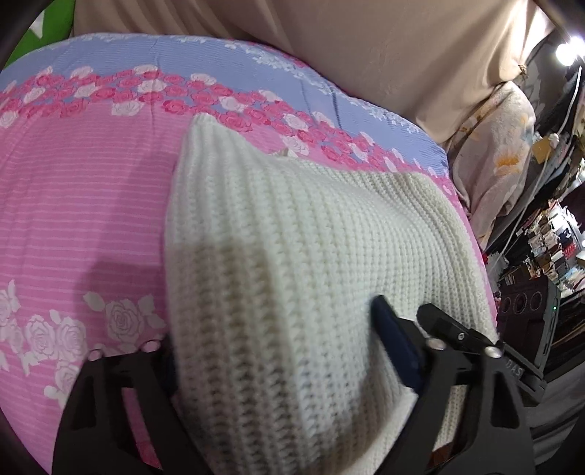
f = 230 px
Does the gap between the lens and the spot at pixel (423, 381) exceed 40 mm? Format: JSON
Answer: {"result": true}
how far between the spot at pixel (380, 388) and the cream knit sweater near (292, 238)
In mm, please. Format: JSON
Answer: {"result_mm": 87}
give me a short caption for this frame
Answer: Pale ribbed fabric on a floral bed
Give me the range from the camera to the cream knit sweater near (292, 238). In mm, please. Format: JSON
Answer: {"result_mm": 93}
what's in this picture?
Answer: A bundled piece of pale ribbed fabric lies on a pink and blue floral bedspread, with black gripper fingers in the foreground.
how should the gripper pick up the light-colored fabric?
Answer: Pinch a fold gently, lift slowly
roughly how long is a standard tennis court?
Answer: A tennis court is about 23.8 meters (78 feet) long.
